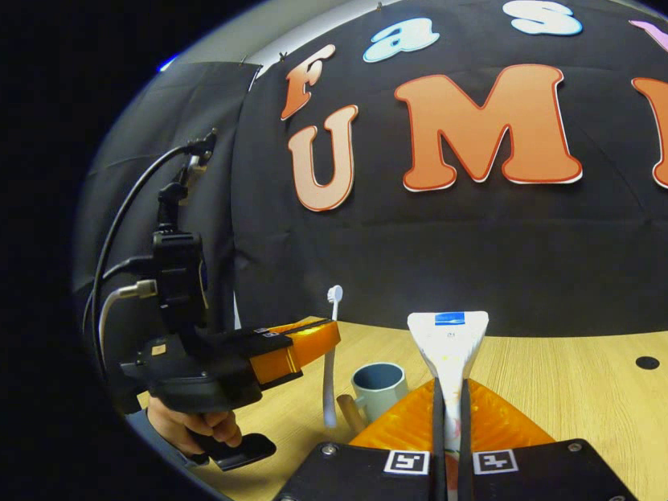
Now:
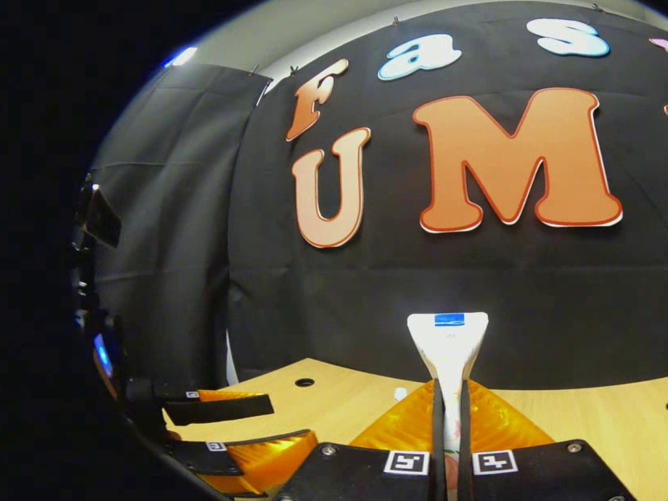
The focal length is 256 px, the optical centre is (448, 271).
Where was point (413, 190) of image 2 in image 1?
[396, 157]
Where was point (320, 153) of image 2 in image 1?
[313, 129]
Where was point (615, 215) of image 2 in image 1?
[575, 173]
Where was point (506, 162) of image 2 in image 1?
[476, 130]
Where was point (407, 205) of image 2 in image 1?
[391, 170]
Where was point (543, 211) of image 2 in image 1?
[509, 170]
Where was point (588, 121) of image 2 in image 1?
[552, 93]
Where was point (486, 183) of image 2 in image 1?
[459, 148]
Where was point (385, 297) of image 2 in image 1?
[375, 250]
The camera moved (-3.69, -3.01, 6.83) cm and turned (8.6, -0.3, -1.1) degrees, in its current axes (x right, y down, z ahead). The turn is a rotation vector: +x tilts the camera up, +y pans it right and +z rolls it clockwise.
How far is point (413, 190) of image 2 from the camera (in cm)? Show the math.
Same point in image 1: (396, 157)
Lens distortion: too large to triangulate
Depth ≈ 46.2 cm
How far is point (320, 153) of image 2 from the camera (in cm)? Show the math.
Same point in image 1: (313, 129)
Lens distortion: too large to triangulate
Depth ≈ 53.8 cm
